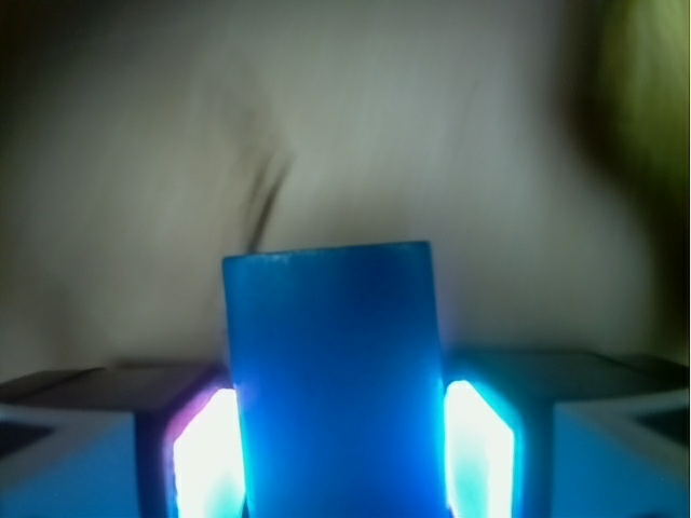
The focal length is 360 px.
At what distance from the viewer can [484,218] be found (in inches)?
3.11

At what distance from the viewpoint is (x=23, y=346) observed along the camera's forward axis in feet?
0.280
